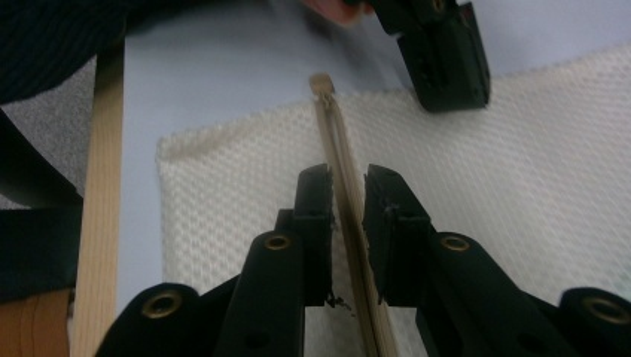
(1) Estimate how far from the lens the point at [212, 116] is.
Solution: 0.149m, roughly.
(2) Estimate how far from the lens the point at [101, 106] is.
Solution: 0.176m, roughly.
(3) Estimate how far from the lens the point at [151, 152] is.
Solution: 0.141m, roughly.
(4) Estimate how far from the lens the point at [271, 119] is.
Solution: 0.142m, roughly.
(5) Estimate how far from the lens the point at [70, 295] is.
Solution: 0.196m, roughly.
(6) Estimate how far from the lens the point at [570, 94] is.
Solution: 0.145m, roughly.
